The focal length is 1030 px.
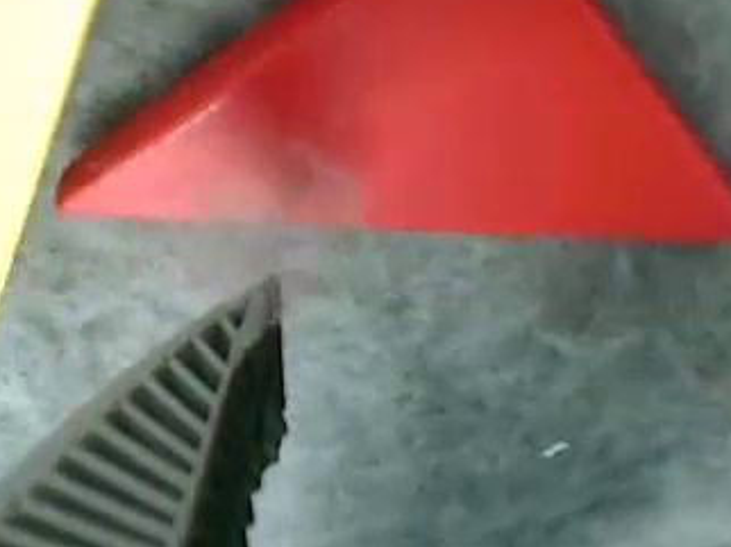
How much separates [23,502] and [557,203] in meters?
0.072

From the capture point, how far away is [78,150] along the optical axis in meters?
0.133

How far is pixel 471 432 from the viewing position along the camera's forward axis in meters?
0.177

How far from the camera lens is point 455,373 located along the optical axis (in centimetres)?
16.7

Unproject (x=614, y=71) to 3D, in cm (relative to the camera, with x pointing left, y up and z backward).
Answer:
(-2.8, 2.3, -11.5)

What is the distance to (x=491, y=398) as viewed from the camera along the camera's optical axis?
0.171 meters

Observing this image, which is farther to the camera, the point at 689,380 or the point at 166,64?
the point at 689,380

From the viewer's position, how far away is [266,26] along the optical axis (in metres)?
0.116

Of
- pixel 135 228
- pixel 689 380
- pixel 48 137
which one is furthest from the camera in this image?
pixel 689 380

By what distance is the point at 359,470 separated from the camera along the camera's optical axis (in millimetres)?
183

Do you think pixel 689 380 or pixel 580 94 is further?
pixel 689 380

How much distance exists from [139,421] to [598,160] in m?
0.062

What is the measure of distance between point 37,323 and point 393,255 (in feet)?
0.171

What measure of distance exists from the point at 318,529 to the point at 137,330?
6.3cm

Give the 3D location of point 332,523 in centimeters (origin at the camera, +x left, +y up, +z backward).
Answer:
(0.6, -4.5, -19.4)

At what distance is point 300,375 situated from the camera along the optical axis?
165 mm

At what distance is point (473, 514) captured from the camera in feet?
0.637
